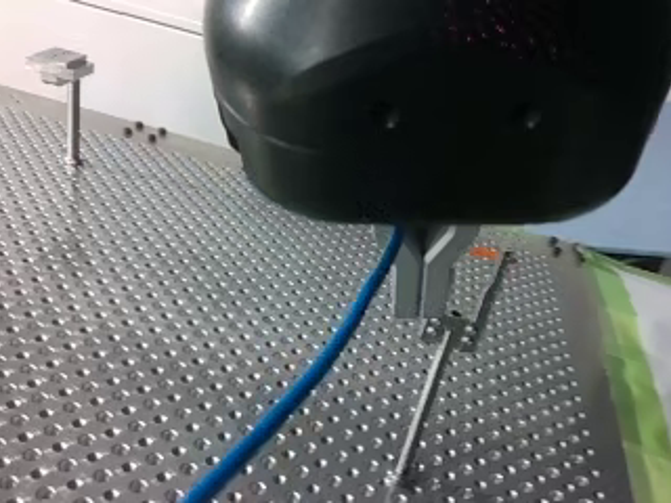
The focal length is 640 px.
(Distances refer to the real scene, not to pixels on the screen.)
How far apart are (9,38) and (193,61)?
35.8 centimetres

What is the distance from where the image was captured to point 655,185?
0.886m

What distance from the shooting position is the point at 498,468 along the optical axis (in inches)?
16.05

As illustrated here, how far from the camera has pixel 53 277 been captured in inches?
19.68

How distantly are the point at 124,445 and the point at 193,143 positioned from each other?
1.646 feet

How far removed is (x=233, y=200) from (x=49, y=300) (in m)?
0.250

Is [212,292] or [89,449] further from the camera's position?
[212,292]

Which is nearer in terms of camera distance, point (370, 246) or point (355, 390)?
point (355, 390)

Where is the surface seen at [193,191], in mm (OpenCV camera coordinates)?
(-148, -63, 683)

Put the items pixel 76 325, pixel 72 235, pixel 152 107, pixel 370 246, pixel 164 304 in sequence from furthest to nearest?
1. pixel 152 107
2. pixel 370 246
3. pixel 72 235
4. pixel 164 304
5. pixel 76 325

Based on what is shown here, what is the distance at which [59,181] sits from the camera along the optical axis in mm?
638

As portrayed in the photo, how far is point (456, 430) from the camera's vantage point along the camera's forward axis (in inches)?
16.99

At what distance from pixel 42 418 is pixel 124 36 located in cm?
99.8

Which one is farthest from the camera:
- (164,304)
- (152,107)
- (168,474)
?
(152,107)

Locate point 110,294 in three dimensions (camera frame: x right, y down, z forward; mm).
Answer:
(-170, 33, 493)

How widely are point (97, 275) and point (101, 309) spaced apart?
4.7cm

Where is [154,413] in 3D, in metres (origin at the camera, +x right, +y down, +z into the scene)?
(-0.110, 0.099, 0.394)

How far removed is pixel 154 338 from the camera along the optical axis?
0.457 metres

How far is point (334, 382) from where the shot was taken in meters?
0.452

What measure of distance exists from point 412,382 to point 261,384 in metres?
0.113

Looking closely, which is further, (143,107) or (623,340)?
(143,107)

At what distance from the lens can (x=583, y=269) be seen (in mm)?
720

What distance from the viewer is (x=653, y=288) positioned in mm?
717
